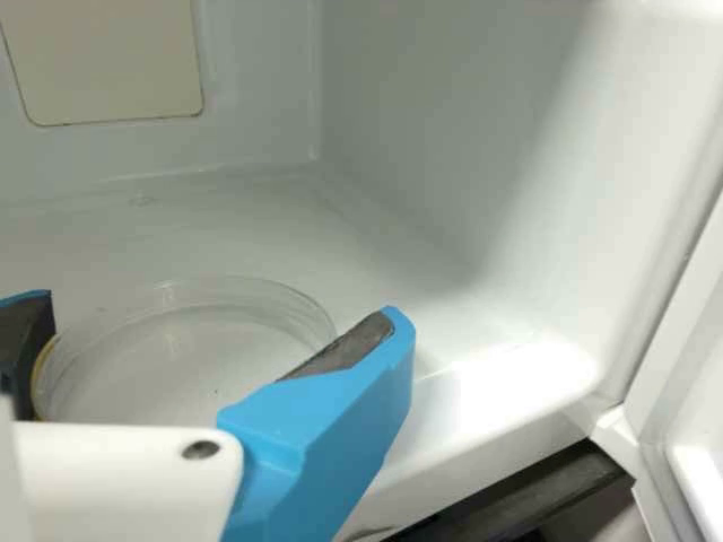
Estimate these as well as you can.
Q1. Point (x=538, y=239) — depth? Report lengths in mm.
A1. 214mm

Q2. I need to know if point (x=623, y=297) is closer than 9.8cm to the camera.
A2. No

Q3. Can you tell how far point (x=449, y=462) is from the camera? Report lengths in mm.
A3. 175mm

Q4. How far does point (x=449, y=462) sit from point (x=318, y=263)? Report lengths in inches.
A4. 5in

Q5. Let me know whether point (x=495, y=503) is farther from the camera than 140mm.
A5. Yes

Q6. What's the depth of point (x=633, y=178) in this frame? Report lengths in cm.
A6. 17cm

